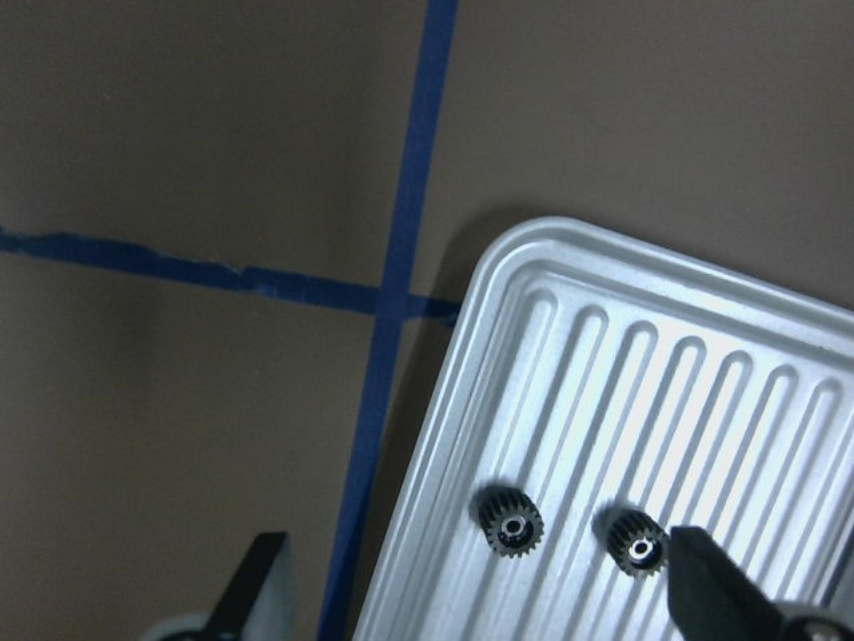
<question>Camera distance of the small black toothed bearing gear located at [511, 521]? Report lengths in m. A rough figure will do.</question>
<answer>0.23 m</answer>
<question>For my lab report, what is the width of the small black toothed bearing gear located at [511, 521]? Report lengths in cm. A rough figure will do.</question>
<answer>2 cm</answer>
